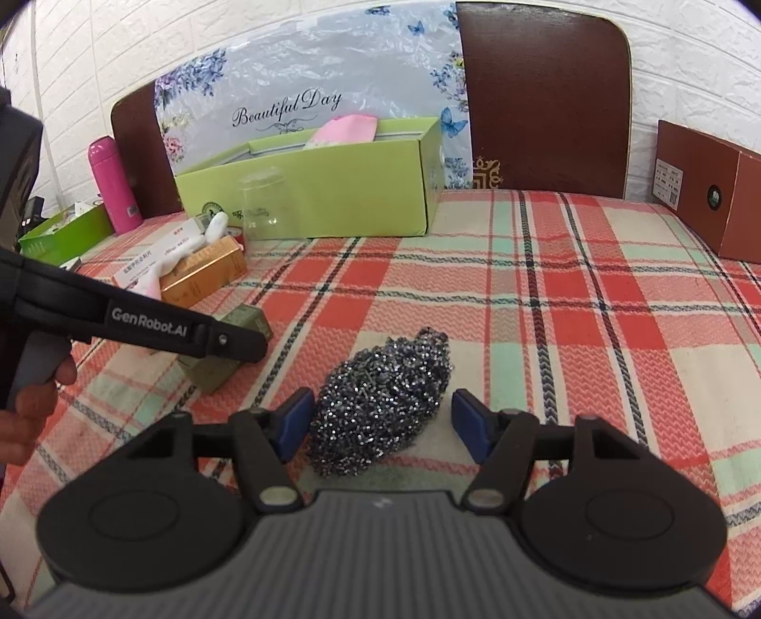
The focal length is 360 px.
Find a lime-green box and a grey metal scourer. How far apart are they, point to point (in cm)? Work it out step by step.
Lime-green box: pixel (381, 187), depth: about 29.0 cm
Grey metal scourer: pixel (381, 396), depth: about 12.8 cm
Gap in the image plane: about 13.5 cm
Depth gap = 29.0 - 12.8 = 16.2 cm
Total distance = sqrt(gap in the image plane^2 + depth gap^2) = sqrt(13.5^2 + 16.2^2) = 21.1 cm
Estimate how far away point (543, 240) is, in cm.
28.8
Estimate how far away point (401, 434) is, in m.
0.126
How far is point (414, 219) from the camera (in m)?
0.302
